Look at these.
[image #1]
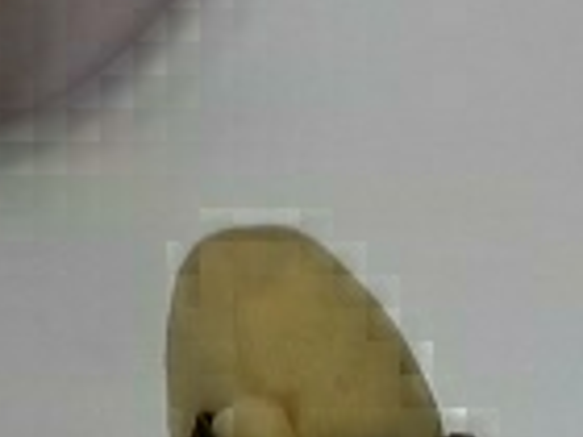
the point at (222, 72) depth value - 424 mm
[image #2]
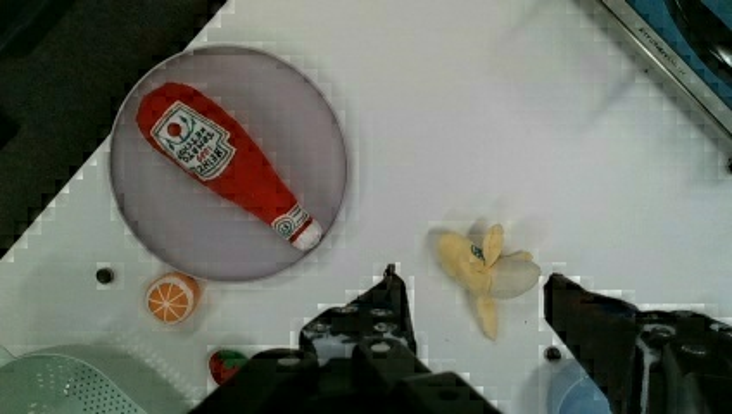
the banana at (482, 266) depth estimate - 555 mm
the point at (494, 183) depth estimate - 565 mm
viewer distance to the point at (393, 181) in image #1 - 429 mm
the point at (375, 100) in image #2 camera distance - 563 mm
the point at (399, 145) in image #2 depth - 563 mm
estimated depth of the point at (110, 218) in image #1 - 419 mm
